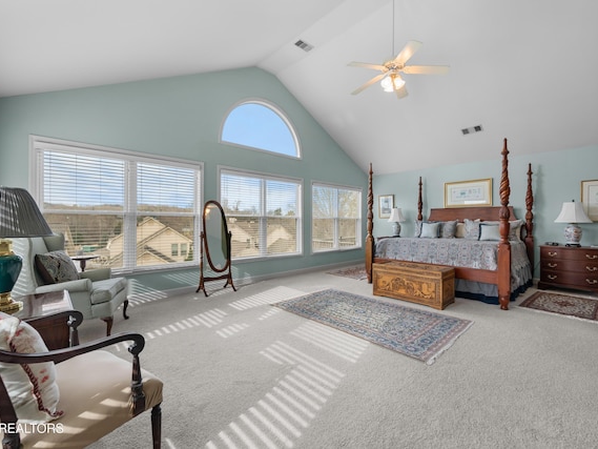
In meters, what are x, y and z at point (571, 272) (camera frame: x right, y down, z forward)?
(4.26, 0.76, 4.34)

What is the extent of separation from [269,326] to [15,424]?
231cm

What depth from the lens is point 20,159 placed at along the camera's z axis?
10.9 ft

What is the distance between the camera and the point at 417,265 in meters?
4.37

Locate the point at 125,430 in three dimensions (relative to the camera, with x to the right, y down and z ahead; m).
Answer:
(-0.98, 1.17, 1.63)

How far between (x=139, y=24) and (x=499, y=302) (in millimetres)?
5243

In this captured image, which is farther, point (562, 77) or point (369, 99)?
point (369, 99)

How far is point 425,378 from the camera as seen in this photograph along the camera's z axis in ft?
6.85

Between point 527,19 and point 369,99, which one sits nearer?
point 527,19

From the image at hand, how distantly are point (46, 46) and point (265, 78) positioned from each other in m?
3.69

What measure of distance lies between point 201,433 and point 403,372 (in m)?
1.47

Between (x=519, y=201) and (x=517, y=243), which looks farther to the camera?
(x=519, y=201)

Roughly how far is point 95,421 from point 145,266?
11.2 ft

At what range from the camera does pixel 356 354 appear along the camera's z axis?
2470 mm

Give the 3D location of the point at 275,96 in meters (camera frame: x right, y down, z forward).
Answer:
(-0.47, -2.61, 5.78)

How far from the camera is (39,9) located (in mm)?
2050

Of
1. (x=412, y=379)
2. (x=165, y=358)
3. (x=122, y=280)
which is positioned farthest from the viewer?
(x=122, y=280)

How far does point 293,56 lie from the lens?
505 centimetres

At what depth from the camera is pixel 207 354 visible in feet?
8.23

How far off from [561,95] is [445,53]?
1.87 m

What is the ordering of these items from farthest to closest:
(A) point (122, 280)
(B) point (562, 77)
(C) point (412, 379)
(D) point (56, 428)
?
(B) point (562, 77)
(A) point (122, 280)
(C) point (412, 379)
(D) point (56, 428)

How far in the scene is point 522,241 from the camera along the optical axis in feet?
16.9

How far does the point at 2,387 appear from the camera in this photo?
37.1 inches
